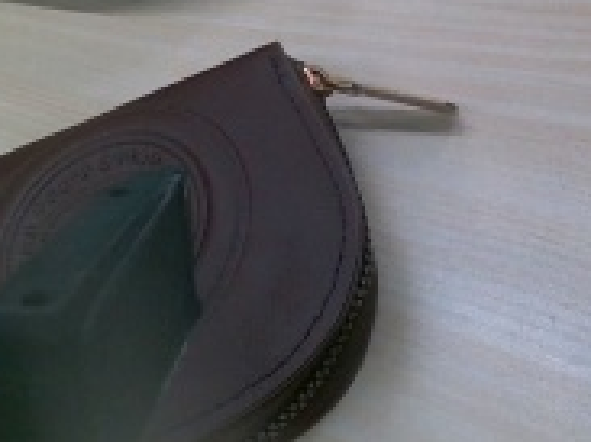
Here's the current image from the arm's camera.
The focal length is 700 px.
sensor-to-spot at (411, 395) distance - 14.2 centimetres
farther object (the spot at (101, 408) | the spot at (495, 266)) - the spot at (495, 266)
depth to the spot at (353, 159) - 17.1 centimetres
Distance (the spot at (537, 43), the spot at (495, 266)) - 6.0 centimetres
